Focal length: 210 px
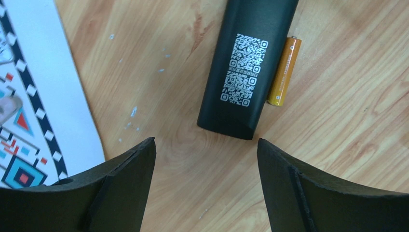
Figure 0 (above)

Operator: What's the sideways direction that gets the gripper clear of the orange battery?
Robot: left
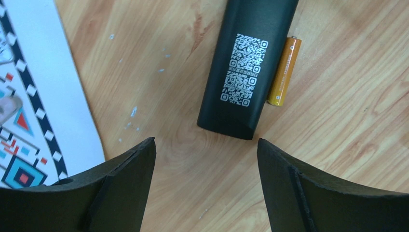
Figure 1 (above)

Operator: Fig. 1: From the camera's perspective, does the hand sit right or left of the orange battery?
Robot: left
